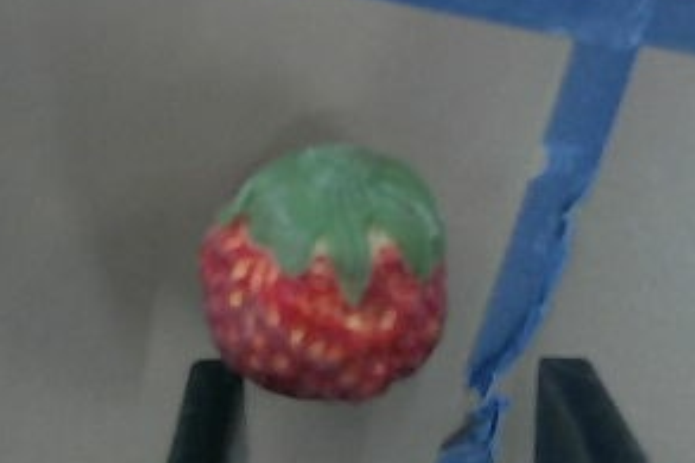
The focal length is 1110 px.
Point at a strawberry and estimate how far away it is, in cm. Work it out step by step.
Pixel: (326, 255)
Opposite edges: (322, 146), (322, 397)
Apparent size = 397 − 146 = 251 px
True size ≈ 3.1 cm
Distance = focal length × true size / apparent size = 1110 × 3.1 / 251 = 13.7 cm
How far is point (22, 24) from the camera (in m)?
0.138
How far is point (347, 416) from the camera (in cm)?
16.9
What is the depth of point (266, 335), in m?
0.131
